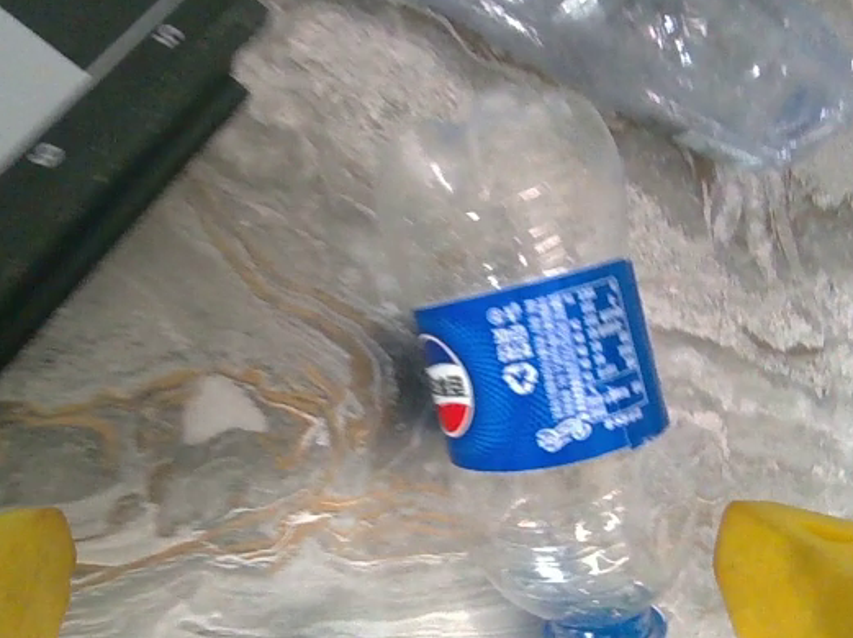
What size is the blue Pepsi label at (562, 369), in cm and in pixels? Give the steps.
True size: about 5.3 cm
Opposite edges: (435, 401), (651, 348)
Size in pixels = sqrt((651 - 435)^2 + (401 - 348)^2) = 222 px
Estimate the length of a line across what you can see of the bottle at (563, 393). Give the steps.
True size: about 5.3 cm
Opposite edges: (439, 421), (655, 373)
Size in pixels = sqrt((655 - 439)^2 + (421 - 373)^2) = 221 px
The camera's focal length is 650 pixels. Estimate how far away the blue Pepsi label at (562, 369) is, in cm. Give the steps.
Distance from the camera = focal length * true size / size in pixels = 650 * 5.3 / 222 = 15.5 cm
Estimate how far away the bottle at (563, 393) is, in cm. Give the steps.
Distance from the camera = focal length * true size / size in pixels = 650 * 5.3 / 221 = 15.6 cm
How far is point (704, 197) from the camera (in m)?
0.242
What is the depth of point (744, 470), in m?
0.221
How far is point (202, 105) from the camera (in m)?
0.175
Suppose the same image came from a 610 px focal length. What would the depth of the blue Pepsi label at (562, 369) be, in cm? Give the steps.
Distance from the camera = focal length * true size / size in pixels = 610 * 5.3 / 222 = 14.6 cm
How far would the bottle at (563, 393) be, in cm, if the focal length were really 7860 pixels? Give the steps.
Distance from the camera = focal length * true size / size in pixels = 7860 * 5.3 / 221 = 188.5 cm
